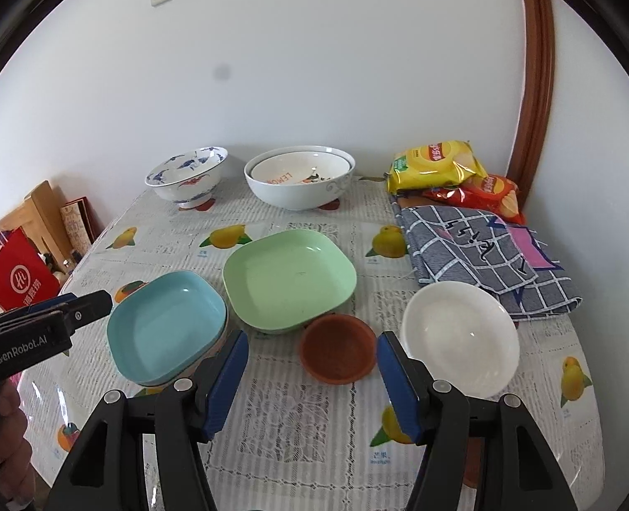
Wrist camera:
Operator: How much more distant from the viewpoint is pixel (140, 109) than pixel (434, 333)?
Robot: about 9 inches
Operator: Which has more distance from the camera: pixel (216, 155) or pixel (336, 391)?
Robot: pixel (216, 155)
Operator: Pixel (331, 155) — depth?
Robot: about 19 inches
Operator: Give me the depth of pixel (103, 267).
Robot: about 14 inches
